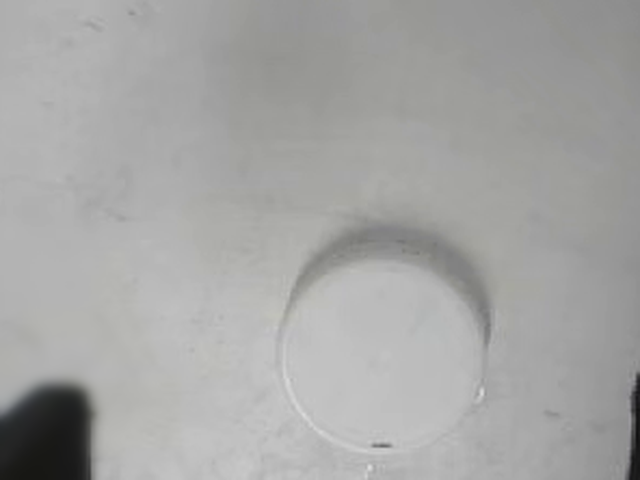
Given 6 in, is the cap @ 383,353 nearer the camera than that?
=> No.
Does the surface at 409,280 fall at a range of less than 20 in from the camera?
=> Yes.
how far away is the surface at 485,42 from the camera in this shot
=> Roughly 7.4 in.
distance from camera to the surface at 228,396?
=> Roughly 8.2 in.
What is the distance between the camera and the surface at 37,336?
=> Roughly 8.3 in.
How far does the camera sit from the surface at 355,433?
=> Roughly 8.2 in.
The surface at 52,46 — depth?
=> Roughly 7.7 in.
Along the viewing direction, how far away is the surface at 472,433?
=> Roughly 8.1 in.
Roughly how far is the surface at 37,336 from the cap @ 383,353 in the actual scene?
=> Roughly 2.7 in.
